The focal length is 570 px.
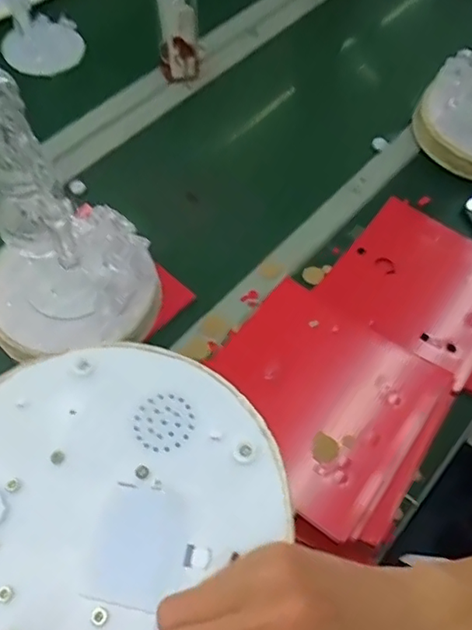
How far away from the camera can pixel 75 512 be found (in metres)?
0.292

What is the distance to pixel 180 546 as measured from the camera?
0.276 meters

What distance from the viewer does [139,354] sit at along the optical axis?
339 mm

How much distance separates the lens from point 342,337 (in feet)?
2.230

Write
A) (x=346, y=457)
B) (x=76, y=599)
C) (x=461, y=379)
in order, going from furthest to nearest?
1. (x=461, y=379)
2. (x=346, y=457)
3. (x=76, y=599)

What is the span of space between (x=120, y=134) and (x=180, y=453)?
2.904 feet

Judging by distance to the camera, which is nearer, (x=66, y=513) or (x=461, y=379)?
(x=66, y=513)

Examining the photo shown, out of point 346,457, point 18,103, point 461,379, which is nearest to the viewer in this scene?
point 18,103

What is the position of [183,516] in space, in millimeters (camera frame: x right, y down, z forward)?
(-26, 102, 283)

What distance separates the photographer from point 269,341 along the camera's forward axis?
25.92 inches

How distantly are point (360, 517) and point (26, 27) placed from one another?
0.916m

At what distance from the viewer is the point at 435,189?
882mm

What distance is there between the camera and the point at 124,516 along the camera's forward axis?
0.288 meters

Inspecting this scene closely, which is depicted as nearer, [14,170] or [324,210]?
[14,170]

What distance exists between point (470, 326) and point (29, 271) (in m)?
0.557

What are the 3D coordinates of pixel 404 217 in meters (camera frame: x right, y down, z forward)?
(0.247, -0.142, 0.836)

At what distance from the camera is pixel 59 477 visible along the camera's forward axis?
303 mm

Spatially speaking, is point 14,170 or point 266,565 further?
point 14,170

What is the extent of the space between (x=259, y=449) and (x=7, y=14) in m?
0.937

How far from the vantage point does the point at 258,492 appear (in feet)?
0.934

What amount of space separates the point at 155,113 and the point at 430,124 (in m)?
0.480

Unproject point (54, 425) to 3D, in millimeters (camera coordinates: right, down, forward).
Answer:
(-102, 62, 319)

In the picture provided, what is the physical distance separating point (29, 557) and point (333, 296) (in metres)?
0.507
